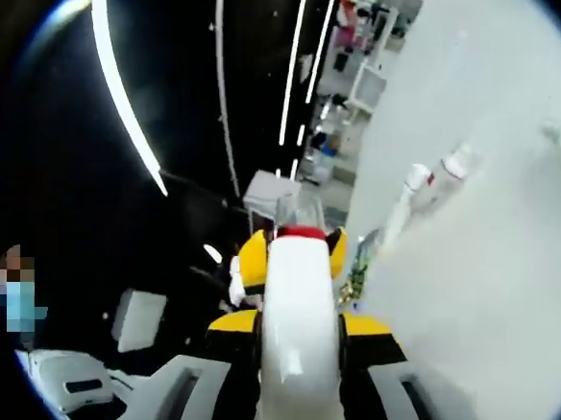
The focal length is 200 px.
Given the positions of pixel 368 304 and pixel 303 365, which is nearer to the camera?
pixel 303 365

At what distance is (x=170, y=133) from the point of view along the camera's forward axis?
2379 mm

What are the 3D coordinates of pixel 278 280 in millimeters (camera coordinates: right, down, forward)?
(-2, 36, 99)

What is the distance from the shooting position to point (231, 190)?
457.0cm

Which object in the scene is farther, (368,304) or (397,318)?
(368,304)

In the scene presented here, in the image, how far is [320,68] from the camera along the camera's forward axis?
3689 mm

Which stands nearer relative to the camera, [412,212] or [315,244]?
[315,244]

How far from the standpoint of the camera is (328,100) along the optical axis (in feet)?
13.263

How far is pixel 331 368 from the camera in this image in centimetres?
6.6

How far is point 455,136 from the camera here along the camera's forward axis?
192mm

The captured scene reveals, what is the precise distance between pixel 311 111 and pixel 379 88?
3267 millimetres

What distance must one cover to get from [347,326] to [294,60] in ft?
16.358

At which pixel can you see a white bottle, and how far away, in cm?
[297, 335], 7.7 cm

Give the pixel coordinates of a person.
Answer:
(20, 296)

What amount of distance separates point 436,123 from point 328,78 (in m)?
4.480

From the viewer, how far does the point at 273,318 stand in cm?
8.4

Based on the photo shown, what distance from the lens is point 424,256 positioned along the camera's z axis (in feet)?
0.677

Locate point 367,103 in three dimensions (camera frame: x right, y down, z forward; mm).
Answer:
(713, -928, 1450)

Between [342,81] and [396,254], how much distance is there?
4559 mm
